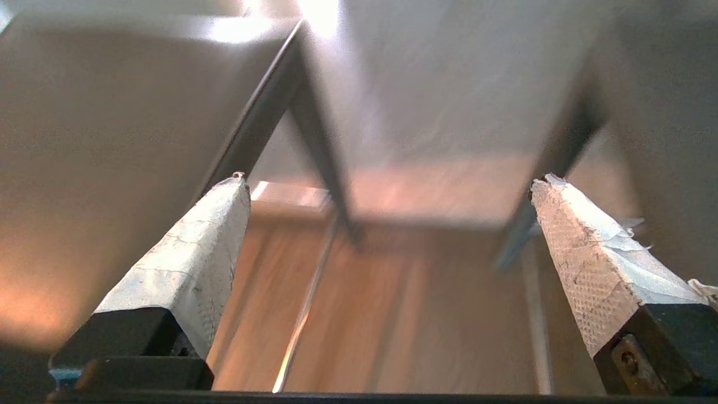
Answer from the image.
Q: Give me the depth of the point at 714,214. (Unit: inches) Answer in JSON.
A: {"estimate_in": 9.2}
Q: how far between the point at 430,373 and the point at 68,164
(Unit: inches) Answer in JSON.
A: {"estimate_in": 26.4}
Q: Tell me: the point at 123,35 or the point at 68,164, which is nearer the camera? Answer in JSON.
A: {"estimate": "point at 68,164"}
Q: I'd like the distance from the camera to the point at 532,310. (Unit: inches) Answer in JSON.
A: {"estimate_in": 29.6}
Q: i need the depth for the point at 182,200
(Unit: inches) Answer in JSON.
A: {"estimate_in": 10.9}
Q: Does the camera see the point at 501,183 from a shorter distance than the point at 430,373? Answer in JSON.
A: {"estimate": false}
